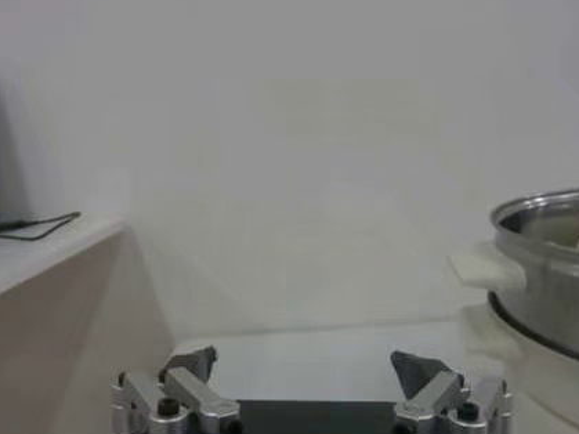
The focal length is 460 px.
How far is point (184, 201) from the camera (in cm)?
70.3
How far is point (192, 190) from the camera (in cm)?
69.9
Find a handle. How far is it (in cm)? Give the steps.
Pixel: (487, 270)
Opposite edges: (452, 266), (521, 266)
Span in the image = 521 - 452 = 69 px
True span: about 5.0 cm
Distance = focal length * true span / span in the image = 460 * 5.0 / 69 = 33.3 cm
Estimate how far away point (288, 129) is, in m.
0.67
